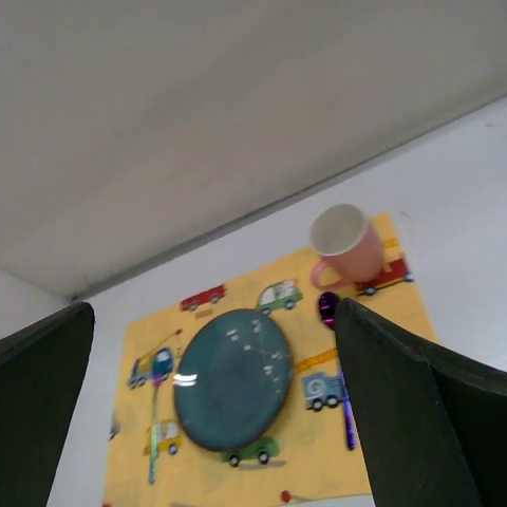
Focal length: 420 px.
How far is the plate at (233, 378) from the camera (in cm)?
60.7
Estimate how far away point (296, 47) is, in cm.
58.0
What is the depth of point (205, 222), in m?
0.861
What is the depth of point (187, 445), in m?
0.625
